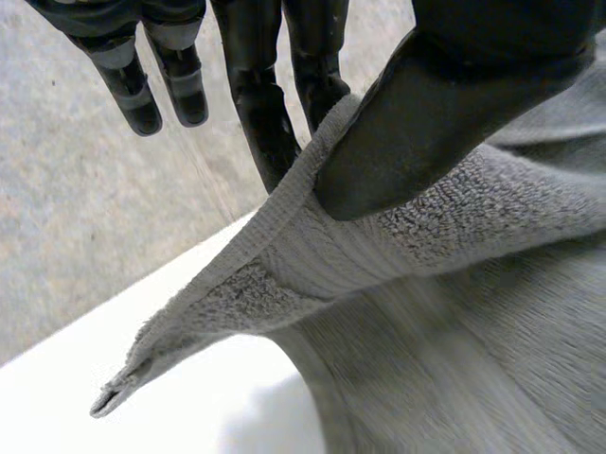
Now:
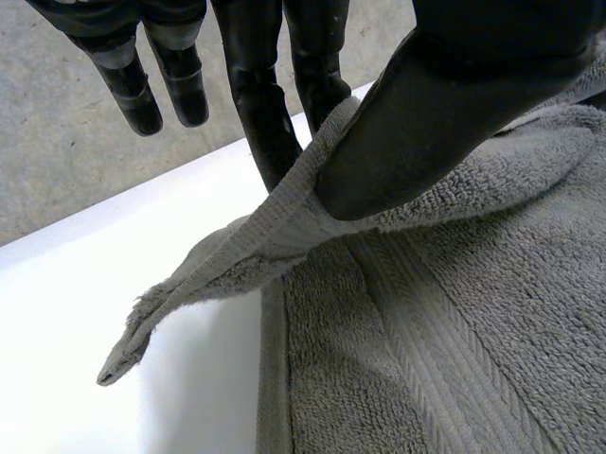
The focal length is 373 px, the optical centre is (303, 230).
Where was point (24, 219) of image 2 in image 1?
[47, 320]
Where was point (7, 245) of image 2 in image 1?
[31, 349]
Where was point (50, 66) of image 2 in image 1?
[69, 166]
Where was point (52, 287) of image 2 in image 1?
[80, 406]
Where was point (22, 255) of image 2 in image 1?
[46, 363]
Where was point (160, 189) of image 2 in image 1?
[183, 274]
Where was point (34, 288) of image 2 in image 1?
[61, 408]
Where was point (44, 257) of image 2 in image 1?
[69, 366]
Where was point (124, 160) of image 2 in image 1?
[144, 246]
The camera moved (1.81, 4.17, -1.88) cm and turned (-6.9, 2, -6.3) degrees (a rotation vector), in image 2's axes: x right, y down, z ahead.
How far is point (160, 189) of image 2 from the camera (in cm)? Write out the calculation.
Match in image 1: (183, 274)
Lens distortion: small
Corrected for the turn = (183, 274) rotated by (6.9, -2, 6.3) degrees = (167, 215)
Shift in y = 215 - 189 = 26 px
Pixels from centre = 215 - 230 = -15 px
Depth = (focal length * move down - pixels from centre * move ahead) / shift = (373 * 4.17 - (-15) * (-1.88)) / 26 = (1555.41 - 28.2) / 26 = 1527.21 / 26 = 58.7 cm
